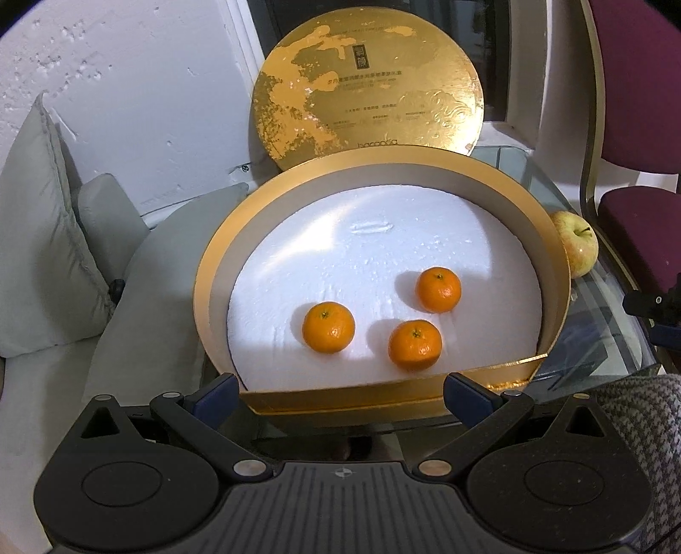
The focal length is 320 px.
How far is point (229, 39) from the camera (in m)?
0.336
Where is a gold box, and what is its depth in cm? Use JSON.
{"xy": [471, 180], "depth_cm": 35.9}
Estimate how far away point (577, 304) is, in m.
0.306
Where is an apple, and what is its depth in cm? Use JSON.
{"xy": [578, 237], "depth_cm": 26.8}
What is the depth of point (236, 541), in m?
0.037
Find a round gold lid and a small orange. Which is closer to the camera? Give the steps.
Round gold lid: pixel (356, 77), depth ≈ 39.7 cm
Small orange: pixel (330, 322), depth ≈ 27.1 cm
Compare the depths: 27.1 < 39.7
Closer: small orange
